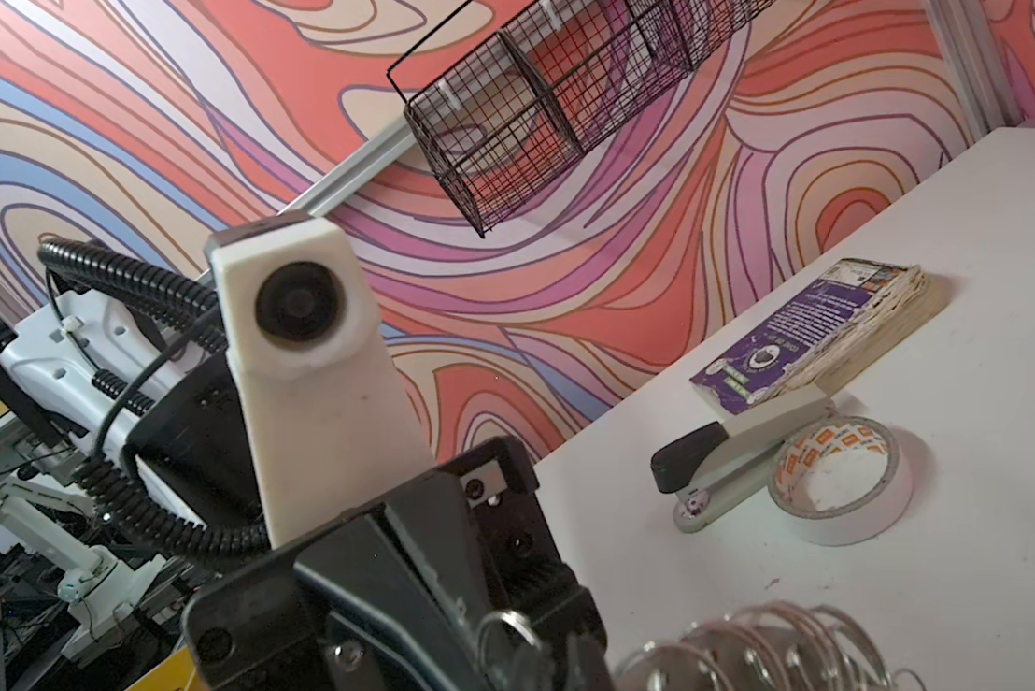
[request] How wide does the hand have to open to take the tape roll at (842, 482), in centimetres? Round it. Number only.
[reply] 9
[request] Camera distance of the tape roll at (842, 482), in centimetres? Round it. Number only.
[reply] 43
